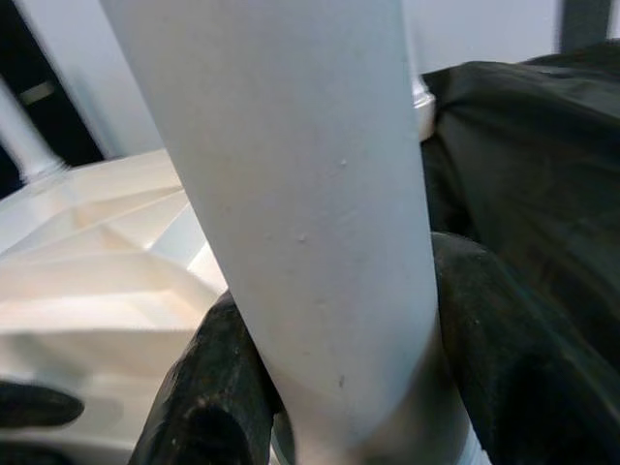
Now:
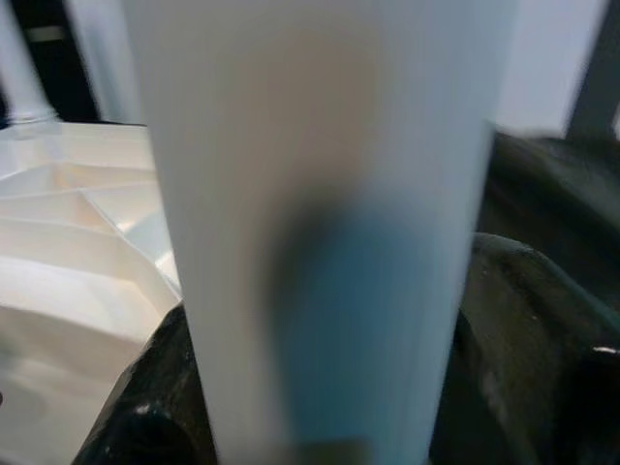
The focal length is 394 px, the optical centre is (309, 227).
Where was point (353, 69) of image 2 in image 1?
out of view
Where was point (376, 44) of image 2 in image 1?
out of view
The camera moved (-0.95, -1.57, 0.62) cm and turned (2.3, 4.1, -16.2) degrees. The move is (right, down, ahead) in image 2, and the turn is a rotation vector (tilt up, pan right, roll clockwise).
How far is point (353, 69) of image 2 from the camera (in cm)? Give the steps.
Match in image 1: out of view, so can't triangulate
Estimated depth ≈ 5.3 cm
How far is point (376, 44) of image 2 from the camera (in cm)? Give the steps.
Match in image 1: out of view, so can't triangulate
Estimated depth ≈ 5.3 cm
